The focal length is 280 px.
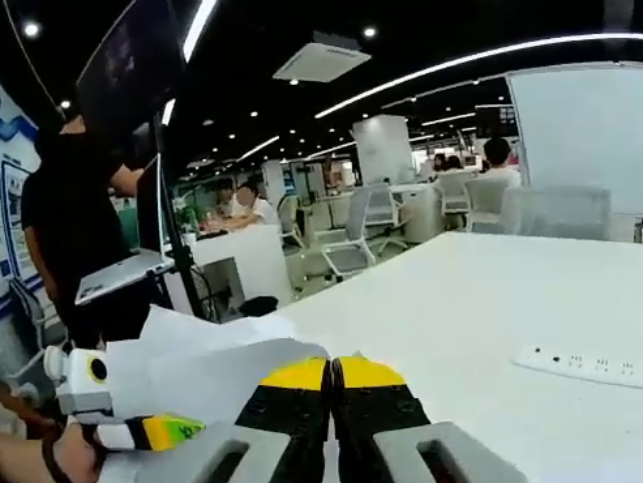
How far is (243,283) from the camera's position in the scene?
1.970 meters

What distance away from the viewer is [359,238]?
6.766ft

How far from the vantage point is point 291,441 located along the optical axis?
58 mm

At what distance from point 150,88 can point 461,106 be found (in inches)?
208.28

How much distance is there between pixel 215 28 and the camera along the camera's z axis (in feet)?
6.672

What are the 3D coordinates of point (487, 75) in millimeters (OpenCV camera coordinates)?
(2982, -3016, 3637)

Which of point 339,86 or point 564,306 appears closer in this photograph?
point 564,306

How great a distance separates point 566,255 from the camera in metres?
0.496

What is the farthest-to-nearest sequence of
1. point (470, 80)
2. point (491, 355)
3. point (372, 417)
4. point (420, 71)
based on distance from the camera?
1. point (470, 80)
2. point (420, 71)
3. point (491, 355)
4. point (372, 417)

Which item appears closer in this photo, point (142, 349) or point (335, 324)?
point (142, 349)

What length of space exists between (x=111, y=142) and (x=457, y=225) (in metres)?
3.650

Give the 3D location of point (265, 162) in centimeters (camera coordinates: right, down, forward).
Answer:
(-100.0, -139.1, 466.3)

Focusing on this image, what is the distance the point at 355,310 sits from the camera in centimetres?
52.3

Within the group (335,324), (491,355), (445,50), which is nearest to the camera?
(491,355)

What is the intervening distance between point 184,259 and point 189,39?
2.252 meters

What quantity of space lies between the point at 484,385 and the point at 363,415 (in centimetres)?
27.6

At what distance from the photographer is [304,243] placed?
2.837 metres

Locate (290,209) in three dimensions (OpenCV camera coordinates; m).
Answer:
(-0.322, -0.327, 2.798)

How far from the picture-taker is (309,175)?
15.311 ft

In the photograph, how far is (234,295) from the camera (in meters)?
2.061

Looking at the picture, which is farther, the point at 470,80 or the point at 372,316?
the point at 470,80

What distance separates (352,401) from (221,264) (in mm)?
2053

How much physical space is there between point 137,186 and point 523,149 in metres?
1.377
